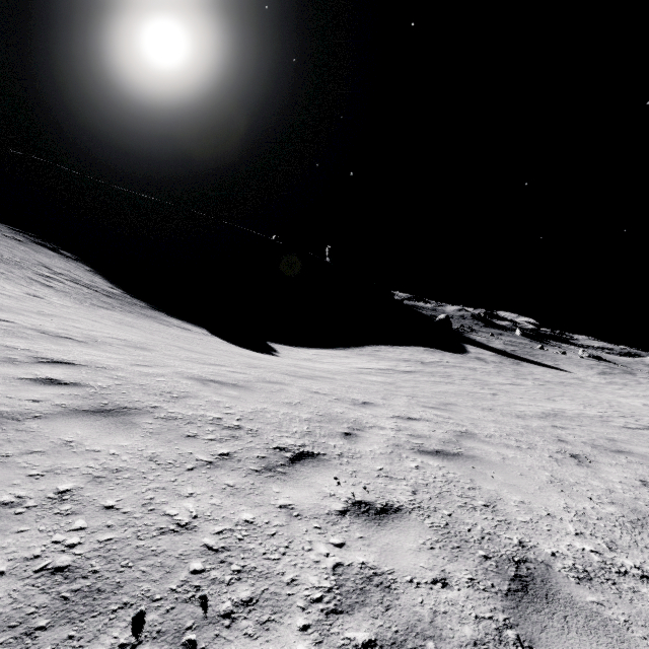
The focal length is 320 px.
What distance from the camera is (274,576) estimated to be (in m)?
1.88

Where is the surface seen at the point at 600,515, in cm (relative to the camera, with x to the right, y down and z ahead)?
(320, 221, 375)

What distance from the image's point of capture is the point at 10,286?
14.9 metres

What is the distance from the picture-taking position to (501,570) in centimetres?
238

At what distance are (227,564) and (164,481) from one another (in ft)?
3.14

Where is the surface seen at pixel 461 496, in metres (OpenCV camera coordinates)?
(1.47, 1.83, 3.46)

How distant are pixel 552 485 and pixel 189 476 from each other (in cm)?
465

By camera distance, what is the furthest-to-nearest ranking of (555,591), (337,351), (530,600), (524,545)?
(337,351) → (524,545) → (555,591) → (530,600)

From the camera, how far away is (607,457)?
6.69 metres

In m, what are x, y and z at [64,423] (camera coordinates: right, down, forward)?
(-2.47, 0.94, 3.08)

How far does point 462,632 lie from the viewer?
5.84ft

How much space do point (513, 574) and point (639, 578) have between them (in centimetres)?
127

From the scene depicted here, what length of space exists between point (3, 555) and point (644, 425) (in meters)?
18.3

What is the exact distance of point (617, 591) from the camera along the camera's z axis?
2428 mm

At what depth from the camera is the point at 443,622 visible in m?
1.82

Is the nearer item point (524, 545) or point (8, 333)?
point (524, 545)

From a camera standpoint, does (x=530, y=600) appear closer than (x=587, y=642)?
No

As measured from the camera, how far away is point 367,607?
1802 millimetres

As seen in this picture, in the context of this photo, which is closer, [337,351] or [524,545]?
[524,545]

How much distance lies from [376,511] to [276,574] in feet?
3.86

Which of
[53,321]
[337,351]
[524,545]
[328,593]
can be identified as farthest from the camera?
[337,351]

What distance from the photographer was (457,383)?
758 inches

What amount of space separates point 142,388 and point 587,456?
8.23 metres
